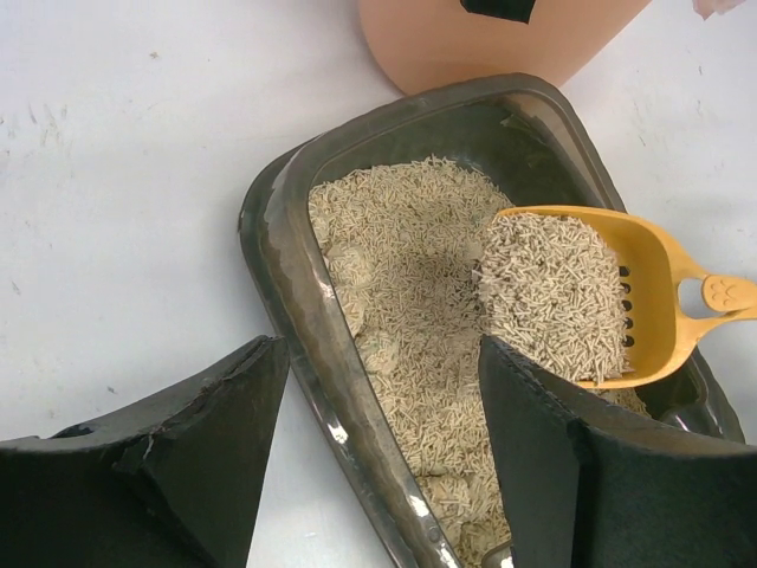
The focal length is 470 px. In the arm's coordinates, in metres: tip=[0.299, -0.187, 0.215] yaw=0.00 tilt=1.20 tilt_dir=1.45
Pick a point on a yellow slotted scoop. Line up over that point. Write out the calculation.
Yellow slotted scoop: pixel (664, 336)
Where the gripper would land: (316, 385)
Gap right in the image: about 0.178 m
Gap up in the image: about 0.024 m
Image right, in the arm's axes = (cos(yaw), sin(yaw)) = (cos(0.00), sin(0.00)) = (1.000, 0.000)
Image up, in the arm's axes = (-sin(yaw), cos(yaw)) = (0.000, 1.000)
Move = gap right * image right + gap up * image up = 0.178 * (1.000, 0.000) + 0.024 * (0.000, 1.000) = (0.178, 0.024) m
New position = tip + move = (0.299, -0.187) + (0.178, 0.024) = (0.477, -0.163) m
Distance to move = sqrt(0.178^2 + 0.024^2) = 0.180 m
Lined up already (within 0.02 m)? 0.180 >= 0.02, so no
